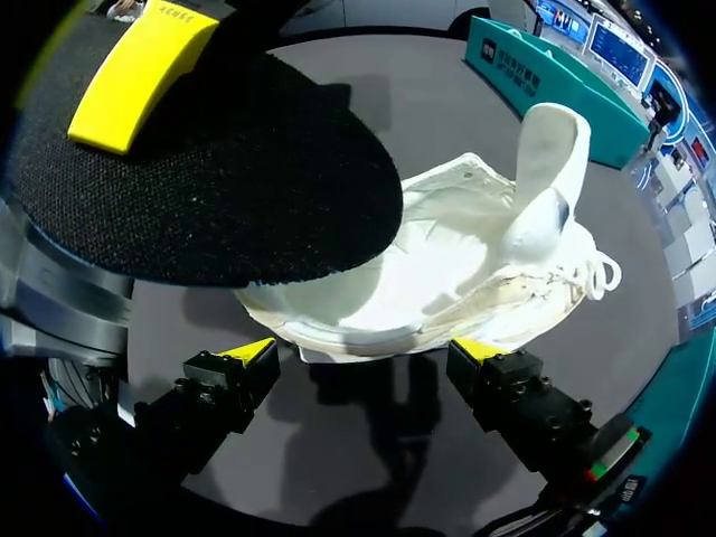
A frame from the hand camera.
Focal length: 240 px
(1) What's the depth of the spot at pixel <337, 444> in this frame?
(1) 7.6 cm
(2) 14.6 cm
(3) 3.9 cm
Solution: (2)
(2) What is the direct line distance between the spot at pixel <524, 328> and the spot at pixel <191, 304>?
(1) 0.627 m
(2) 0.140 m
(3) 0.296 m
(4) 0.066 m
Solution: (3)
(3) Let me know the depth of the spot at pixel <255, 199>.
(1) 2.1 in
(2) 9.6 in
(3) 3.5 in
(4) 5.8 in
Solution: (1)
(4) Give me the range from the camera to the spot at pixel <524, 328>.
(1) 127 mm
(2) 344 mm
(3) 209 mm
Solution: (1)
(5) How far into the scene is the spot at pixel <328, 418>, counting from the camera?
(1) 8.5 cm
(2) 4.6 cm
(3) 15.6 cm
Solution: (3)
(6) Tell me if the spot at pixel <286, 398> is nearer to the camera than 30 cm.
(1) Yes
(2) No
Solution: (1)
